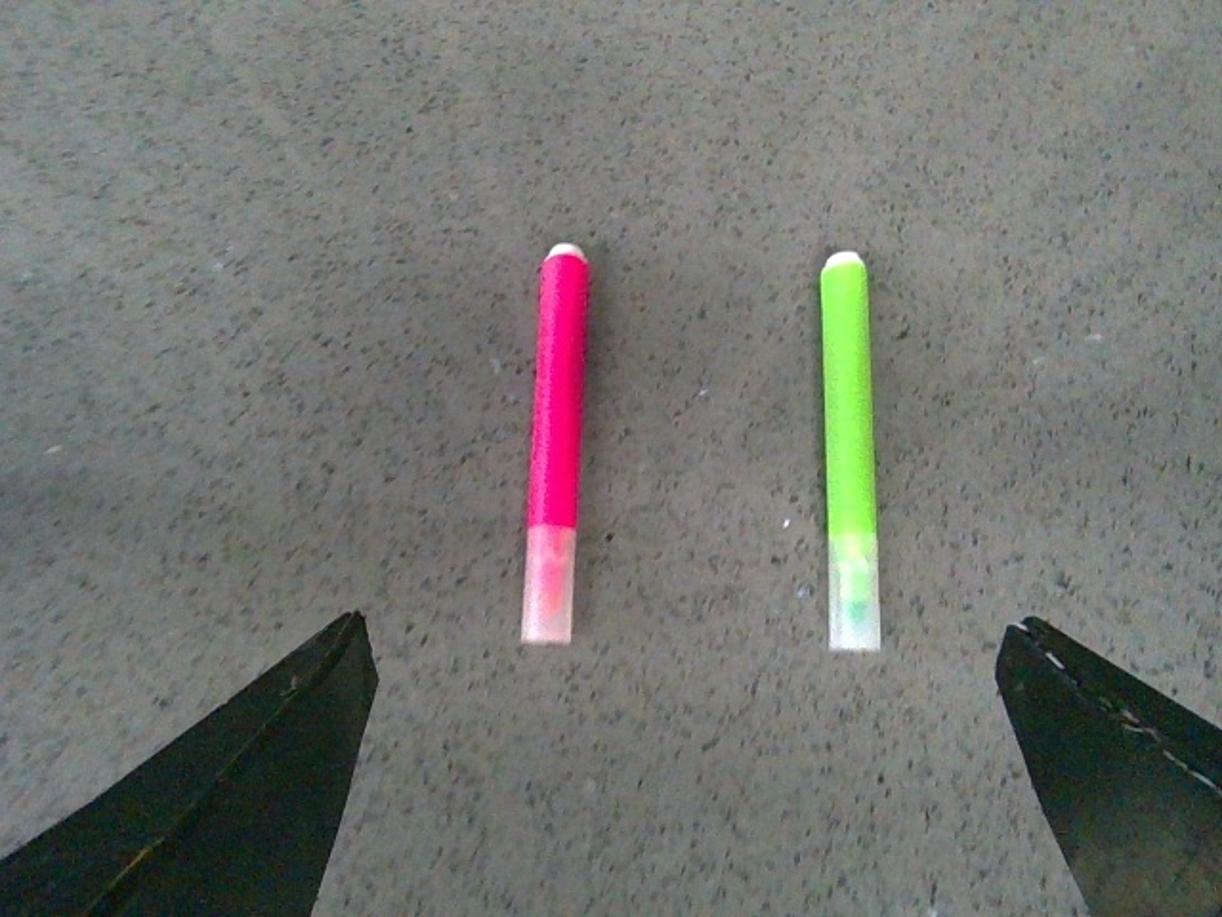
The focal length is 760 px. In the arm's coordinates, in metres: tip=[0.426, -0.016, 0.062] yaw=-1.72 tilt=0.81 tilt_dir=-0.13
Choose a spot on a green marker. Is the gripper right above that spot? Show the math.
Green marker: at (854, 621)
Spot straight below the gripper: (641, 668)
Gap right in the picture ~ 0.064 m
Gap up in the picture ~ 0.015 m
Picture right, in the arm's axes = (cos(yaw), sin(yaw)) = (cos(-1.72), sin(-1.72)) = (-0.149, -0.989)
Picture up, in the arm's axes = (-sin(yaw), cos(yaw)) = (0.989, -0.149)
Move = gap right * picture right + gap up * picture up = 0.064 * (-0.149, -0.989) + 0.015 * (0.989, -0.149) = (0.005, -0.066) m
Goal = tip + move = (0.426, -0.016) + (0.005, -0.066) = (0.431, -0.082) m
Distance to move = sqrt(0.005**2 + (-0.066)**2) = 0.066 m
Lined up (within 0.02 m)? 0.066 >= 0.02, so no
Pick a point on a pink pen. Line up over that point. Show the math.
Pink pen: at (566, 272)
Spot straight below the gripper: (641, 668)
Gap right in the picture ~ -0.026 m
Gap up in the picture ~ 0.125 m
Picture right, in the arm's axes = (cos(yaw), sin(yaw)) = (cos(-1.72), sin(-1.72)) = (-0.149, -0.989)
Picture up, in the arm's axes = (-sin(yaw), cos(yaw)) = (0.989, -0.149)
Move = gap right * picture right + gap up * picture up = -0.026 * (-0.149, -0.989) + 0.125 * (0.989, -0.149) = (0.127, 0.007) m
Goal = tip + move = (0.426, -0.016) + (0.127, 0.007) = (0.553, -0.009) m
Distance to move = sqrt(0.127**2 + 0.007**2) = 0.127 m
Lined up already (within 0.02 m)? 0.127 >= 0.02, so no
